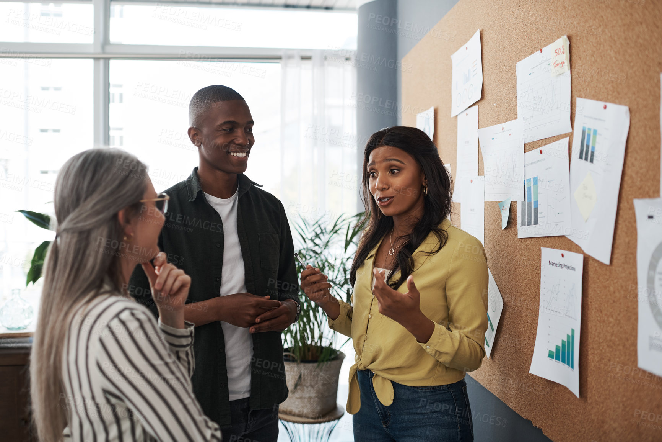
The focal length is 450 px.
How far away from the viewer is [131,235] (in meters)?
0.89

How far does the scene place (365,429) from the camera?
1.32m

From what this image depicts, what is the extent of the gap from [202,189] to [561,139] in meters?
1.07

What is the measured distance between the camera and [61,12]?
3.67m

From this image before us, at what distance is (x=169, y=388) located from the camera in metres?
0.77

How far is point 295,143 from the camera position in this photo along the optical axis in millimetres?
3666

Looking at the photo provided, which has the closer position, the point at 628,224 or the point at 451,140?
the point at 628,224

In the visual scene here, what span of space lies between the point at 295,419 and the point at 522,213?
6.30 feet

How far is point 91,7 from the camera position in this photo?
146 inches

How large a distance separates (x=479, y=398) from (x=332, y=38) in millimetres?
3164

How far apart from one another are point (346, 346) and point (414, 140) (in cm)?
264

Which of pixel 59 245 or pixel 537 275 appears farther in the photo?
pixel 537 275

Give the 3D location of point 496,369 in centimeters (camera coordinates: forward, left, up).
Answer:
(163, -60, -54)

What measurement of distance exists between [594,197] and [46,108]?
12.9ft

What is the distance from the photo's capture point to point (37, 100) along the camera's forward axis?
359cm

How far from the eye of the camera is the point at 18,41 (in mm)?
3596

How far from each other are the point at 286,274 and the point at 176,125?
2.58 meters

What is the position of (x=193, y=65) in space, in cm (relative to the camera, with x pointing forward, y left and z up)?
(372, 112, 127)

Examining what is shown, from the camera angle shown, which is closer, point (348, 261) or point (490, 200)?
point (490, 200)

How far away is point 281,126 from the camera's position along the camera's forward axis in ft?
12.0

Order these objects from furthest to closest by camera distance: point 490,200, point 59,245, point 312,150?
point 312,150, point 490,200, point 59,245

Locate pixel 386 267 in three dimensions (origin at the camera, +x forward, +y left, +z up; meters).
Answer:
(1.36, -0.17, -0.14)

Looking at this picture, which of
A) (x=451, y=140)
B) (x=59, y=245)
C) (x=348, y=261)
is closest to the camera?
(x=59, y=245)
